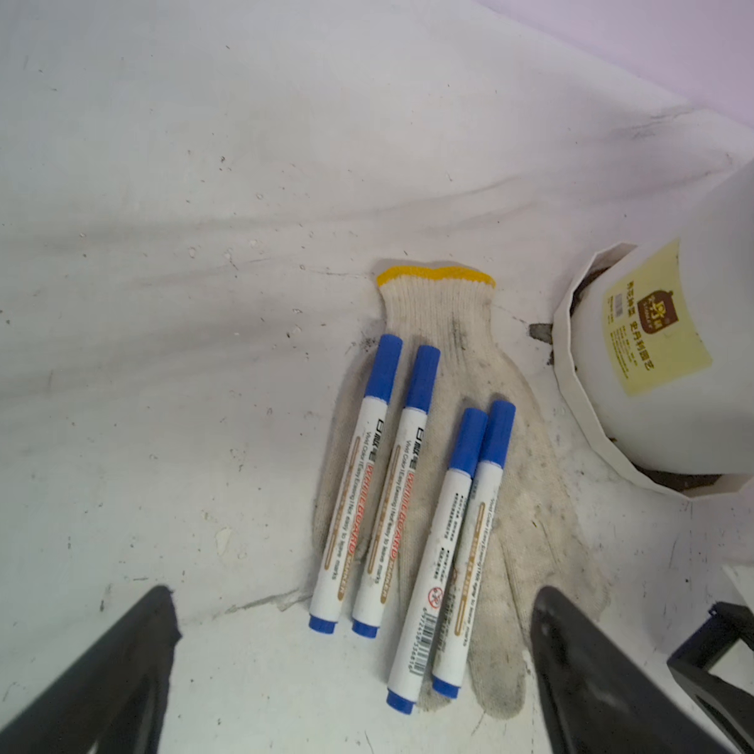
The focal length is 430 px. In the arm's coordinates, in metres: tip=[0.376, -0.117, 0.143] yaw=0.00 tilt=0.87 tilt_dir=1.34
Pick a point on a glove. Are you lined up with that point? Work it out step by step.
Glove: pixel (425, 306)
Spot straight below the gripper: (290, 581)
Offset right in the picture ~ 0.071 m
Offset up in the picture ~ 0.138 m
Picture right, in the arm's axes = (cos(yaw), sin(yaw)) = (cos(0.00), sin(0.00)) = (1.000, 0.000)
Picture up, in the arm's axes = (-sin(yaw), cos(yaw)) = (0.000, 1.000)
Move = offset right * picture right + offset up * picture up = 0.071 * (1.000, 0.000) + 0.138 * (0.000, 1.000) = (0.071, 0.138) m
Goal = tip + move = (0.376, -0.117) + (0.071, 0.138) = (0.447, 0.021) m
Distance to move = sqrt(0.071**2 + 0.138**2) = 0.155 m
Lined up (within 0.02 m)? 0.155 >= 0.02, so no
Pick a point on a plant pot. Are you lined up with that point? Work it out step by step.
Plant pot: pixel (713, 365)
Spot straight below the gripper: (290, 581)
Offset right in the picture ~ 0.168 m
Offset up in the picture ~ 0.081 m
Picture right, in the arm's axes = (cos(yaw), sin(yaw)) = (cos(0.00), sin(0.00)) = (1.000, 0.000)
Picture up, in the arm's axes = (-sin(yaw), cos(yaw)) = (0.000, 1.000)
Move = offset right * picture right + offset up * picture up = 0.168 * (1.000, 0.000) + 0.081 * (0.000, 1.000) = (0.168, 0.081) m
Goal = tip + move = (0.376, -0.117) + (0.168, 0.081) = (0.544, -0.036) m
Distance to move = sqrt(0.168**2 + 0.081**2) = 0.187 m
Lined up (within 0.02 m)? 0.187 >= 0.02, so no
